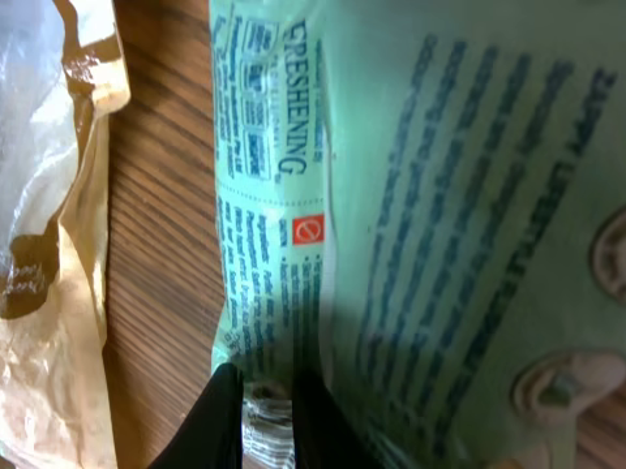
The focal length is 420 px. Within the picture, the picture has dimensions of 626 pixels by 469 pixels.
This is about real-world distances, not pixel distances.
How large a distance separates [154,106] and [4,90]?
3.8cm

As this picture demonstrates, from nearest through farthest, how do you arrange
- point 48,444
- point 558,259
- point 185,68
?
point 558,259
point 185,68
point 48,444

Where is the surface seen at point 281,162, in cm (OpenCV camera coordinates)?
(-0.6, -1.4, 7.9)

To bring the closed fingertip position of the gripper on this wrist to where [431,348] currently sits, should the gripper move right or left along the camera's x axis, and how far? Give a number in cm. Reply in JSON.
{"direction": "right", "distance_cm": 2.9}

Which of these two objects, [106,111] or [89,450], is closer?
[106,111]

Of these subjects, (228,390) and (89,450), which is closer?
(228,390)

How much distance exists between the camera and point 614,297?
0.243 feet

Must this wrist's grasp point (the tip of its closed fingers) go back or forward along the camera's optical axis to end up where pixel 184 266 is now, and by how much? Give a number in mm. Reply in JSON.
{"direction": "forward", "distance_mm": 19}

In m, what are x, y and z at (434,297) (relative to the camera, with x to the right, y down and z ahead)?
(0.022, 0.011, 0.078)

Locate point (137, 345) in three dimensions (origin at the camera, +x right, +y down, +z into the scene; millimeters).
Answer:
(-57, 36, 133)

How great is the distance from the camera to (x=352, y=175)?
7.9 cm

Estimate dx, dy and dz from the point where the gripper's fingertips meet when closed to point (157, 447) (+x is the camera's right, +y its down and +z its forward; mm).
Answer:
(-48, 42, 52)

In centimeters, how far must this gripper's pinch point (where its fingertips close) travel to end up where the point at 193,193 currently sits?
5.1

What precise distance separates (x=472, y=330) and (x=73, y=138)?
0.306 feet

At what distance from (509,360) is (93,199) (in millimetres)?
104

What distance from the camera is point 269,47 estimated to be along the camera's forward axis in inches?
2.89

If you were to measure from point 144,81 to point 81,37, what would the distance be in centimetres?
1.7

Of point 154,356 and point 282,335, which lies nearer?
point 282,335

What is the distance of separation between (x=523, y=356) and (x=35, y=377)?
0.408 ft

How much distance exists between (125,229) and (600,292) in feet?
0.366

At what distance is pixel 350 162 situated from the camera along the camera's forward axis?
0.078m

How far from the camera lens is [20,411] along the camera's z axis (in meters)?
0.116

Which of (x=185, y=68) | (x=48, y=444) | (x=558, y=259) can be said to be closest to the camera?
(x=558, y=259)

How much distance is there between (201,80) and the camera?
94 millimetres

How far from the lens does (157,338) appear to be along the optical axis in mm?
128

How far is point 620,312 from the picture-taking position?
75mm

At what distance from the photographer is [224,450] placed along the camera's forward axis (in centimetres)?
6.5
